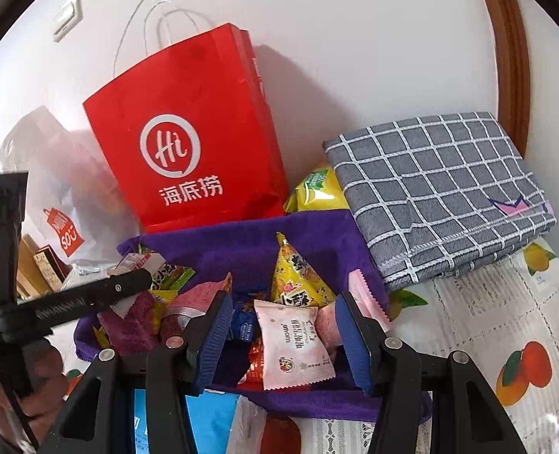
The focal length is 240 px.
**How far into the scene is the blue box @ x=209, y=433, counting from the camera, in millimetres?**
I'd estimate 94 millimetres.

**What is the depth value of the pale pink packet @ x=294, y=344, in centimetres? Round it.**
Maybe 15 centimetres.

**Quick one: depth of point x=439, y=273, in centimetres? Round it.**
20 centimetres, roughly.

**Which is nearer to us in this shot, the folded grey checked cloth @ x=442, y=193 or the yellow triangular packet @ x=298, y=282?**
The yellow triangular packet is the nearer one.

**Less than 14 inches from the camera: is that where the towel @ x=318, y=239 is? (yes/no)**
Yes.

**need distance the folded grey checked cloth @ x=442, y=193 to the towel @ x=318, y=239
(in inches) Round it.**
Roughly 7 inches in a straight line.

